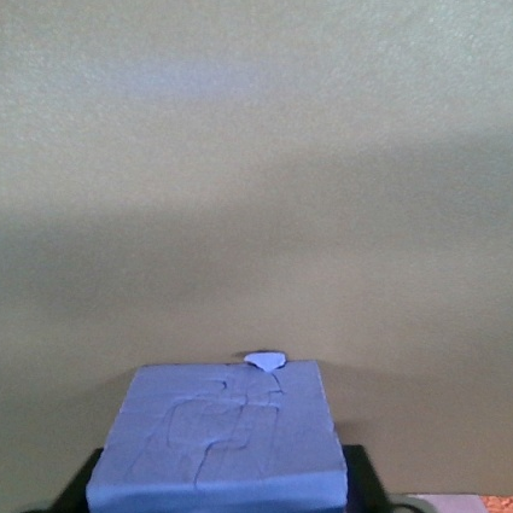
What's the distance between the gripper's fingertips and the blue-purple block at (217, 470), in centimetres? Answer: 5.2 cm
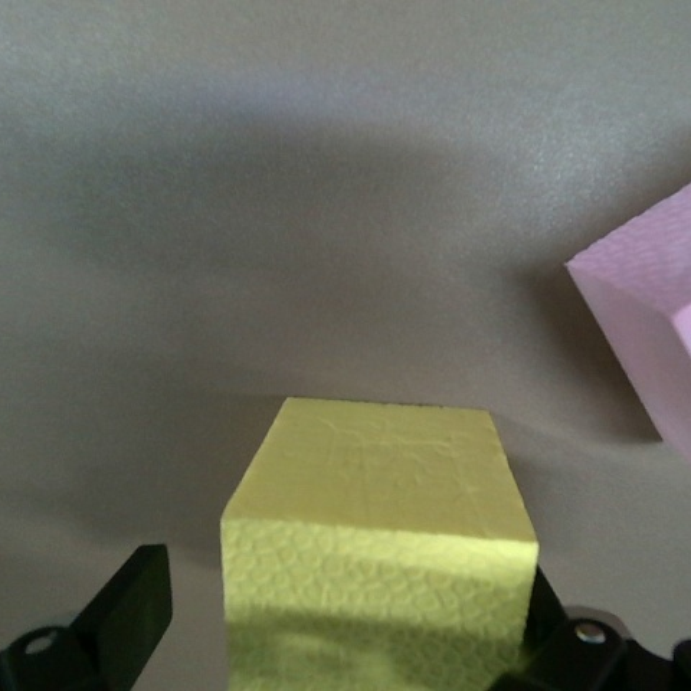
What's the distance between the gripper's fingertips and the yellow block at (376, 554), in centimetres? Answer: 6.8 cm
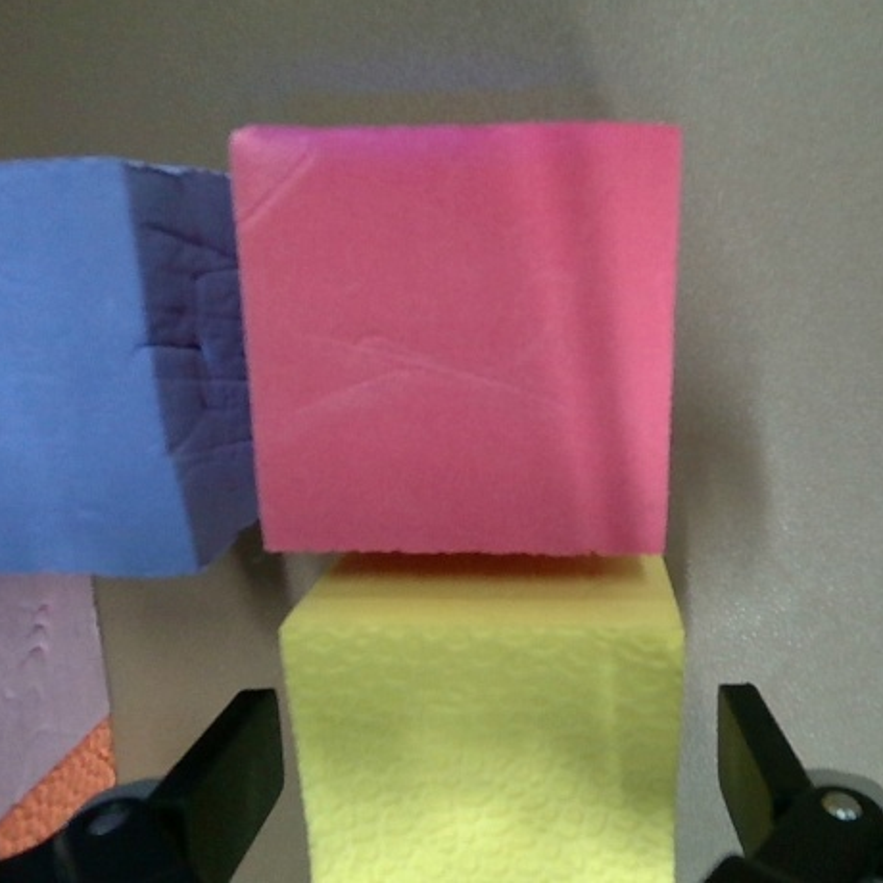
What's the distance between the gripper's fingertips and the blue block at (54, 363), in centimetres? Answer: 10.9 cm
